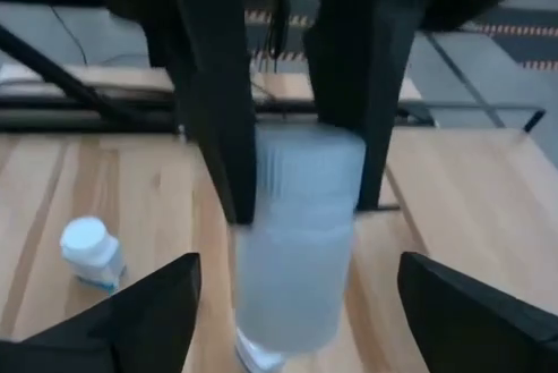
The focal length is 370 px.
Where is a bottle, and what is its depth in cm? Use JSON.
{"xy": [295, 249], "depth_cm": 9.4}
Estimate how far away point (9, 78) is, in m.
0.604
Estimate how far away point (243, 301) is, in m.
0.108
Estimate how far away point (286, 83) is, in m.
0.715
